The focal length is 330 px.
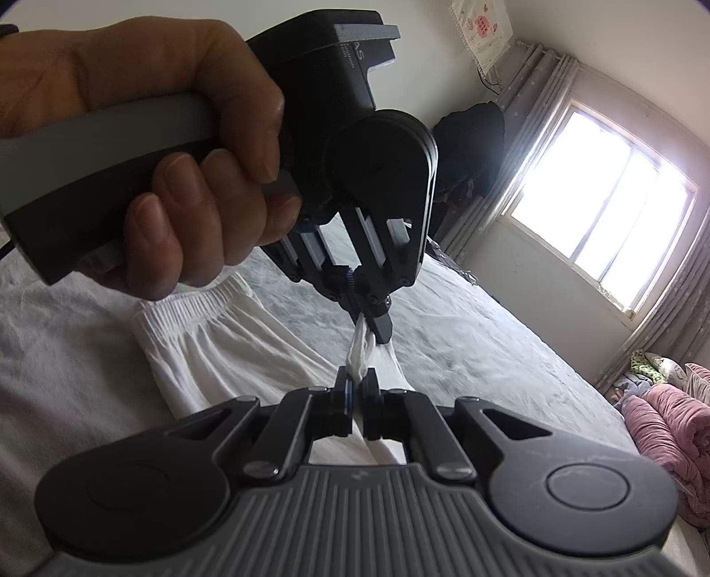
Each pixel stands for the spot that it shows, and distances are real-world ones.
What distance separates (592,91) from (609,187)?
0.901 meters

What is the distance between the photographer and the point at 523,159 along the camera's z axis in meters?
2.228

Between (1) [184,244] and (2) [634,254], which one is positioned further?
(2) [634,254]

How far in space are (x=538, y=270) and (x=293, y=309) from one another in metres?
2.459

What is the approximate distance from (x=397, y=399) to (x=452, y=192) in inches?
100.29

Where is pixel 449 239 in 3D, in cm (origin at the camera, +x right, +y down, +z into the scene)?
(74.3, -44.8, 256.3)

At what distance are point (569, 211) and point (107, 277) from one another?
9.695 ft

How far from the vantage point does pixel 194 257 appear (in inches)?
3.75

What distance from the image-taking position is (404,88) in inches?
73.30

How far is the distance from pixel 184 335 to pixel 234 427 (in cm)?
15.5

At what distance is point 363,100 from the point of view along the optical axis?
11.2 centimetres

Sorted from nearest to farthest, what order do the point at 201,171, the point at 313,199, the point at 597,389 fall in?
1. the point at 201,171
2. the point at 313,199
3. the point at 597,389

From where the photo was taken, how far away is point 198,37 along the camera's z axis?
73 millimetres

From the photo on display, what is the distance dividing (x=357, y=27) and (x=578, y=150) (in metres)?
3.068

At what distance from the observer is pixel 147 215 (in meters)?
0.074

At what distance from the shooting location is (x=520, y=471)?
52mm

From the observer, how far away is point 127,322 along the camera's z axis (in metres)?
0.191

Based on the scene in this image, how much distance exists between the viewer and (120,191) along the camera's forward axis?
0.232 feet

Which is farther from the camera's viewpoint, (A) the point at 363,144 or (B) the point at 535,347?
(B) the point at 535,347

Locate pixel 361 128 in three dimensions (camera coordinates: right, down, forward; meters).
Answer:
(0.002, -0.063, 0.113)

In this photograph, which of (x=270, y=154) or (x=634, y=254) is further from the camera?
(x=634, y=254)

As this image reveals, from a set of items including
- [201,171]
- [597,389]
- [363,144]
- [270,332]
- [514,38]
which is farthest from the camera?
[514,38]

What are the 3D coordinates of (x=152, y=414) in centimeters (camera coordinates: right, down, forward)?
(-11.4, 6.7, 15.0)
